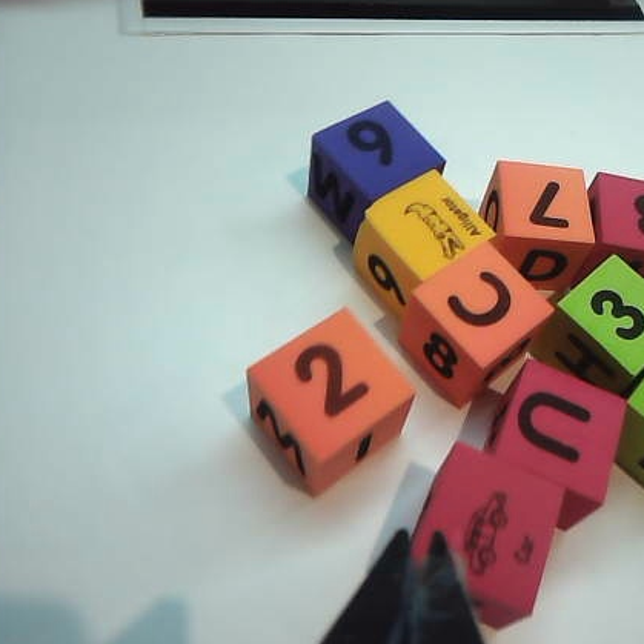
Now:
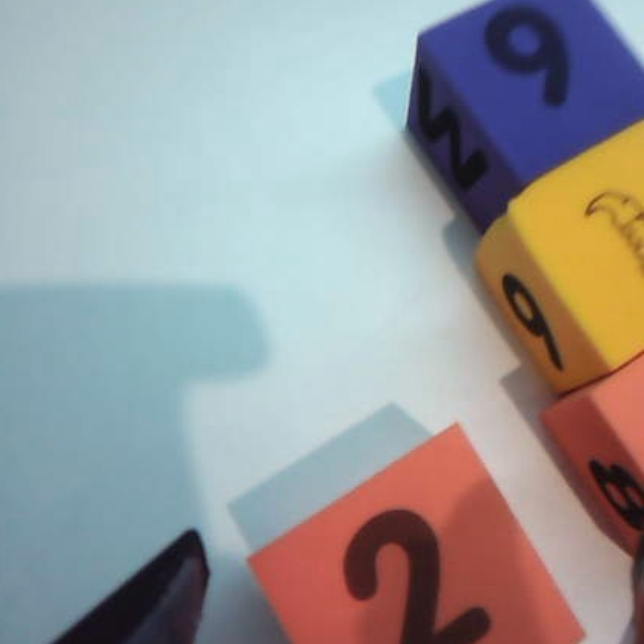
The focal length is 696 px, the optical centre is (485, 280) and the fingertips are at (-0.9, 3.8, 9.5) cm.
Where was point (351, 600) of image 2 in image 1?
[299, 382]
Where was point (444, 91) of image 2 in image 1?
[329, 162]
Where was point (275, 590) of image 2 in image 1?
[261, 381]
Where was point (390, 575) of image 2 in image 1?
[318, 371]
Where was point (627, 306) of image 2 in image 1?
[429, 253]
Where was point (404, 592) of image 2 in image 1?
[326, 378]
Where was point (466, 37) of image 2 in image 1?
[338, 135]
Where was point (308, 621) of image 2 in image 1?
[279, 392]
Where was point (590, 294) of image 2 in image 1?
[409, 248]
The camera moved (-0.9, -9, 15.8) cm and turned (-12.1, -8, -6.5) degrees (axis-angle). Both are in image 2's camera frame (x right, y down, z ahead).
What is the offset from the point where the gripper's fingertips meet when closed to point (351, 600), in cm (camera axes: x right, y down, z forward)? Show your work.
Match in image 1: (299, 382)
Lens distortion: small
With the camera's turn undone = (299, 382) rotated by (12.1, 8, 6.5) degrees = (399, 218)
Disparity in y = 218 - 600 = -382 px
Pixels from centre = 218 - 280 = -62 px
Depth = (focal length * move down - pixels from centre * move ahead) / disparity = (696 * (-9) - (-62) * 15.8) / (-382) = (-6264 - (-979.6)) / (-382) = -5284.4 / (-382) = 13.8 cm
Right of the camera = (x - centre x) * depth / focal length = (351 - 485) * 13.8 / 696 = -2.7 cm
Down from the camera = (y - centre y) * depth / focal length = (600 - 280) * 13.8 / 696 = 6.3 cm
From the fingertips = (right, down, depth) - fingertips = (-2.7, 6.3, 13.8) - (-0.9, 3.8, 9.5) = (-1.8, 2.5, 4.3) cm
If I closed now, would that point be between the fingertips? no
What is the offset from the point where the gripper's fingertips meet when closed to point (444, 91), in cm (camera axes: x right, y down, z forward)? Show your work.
Match in image 1: (329, 162)
Lens distortion: small
With the camera's turn undone = (329, 162) rotated by (12.1, 8, 6.5) degrees = (446, -6)
Disparity in y = -6 - 91 = -97 px
Pixels from centre = -6 - 280 = -286 px
Depth = (focal length * move down - pixels from centre * move ahead) / disparity = (696 * (-9) - (-286) * 15.8) / (-97) = (-6264 - (-4518.8)) / (-97) = -1745.2 / (-97) = 18.0 cm
Right of the camera = (x - centre x) * depth / focal length = (444 - 485) * 18.0 / 696 = -1.1 cm
Down from the camera = (y - centre y) * depth / focal length = (91 - 280) * 18.0 / 696 = -4.9 cm
From the fingertips = (right, down, depth) - fingertips = (-1.1, -4.9, 18.0) - (-0.9, 3.8, 9.5) = (-0.2, -8.7, 8.5) cm
If I closed now, would that point be between the fingertips? no
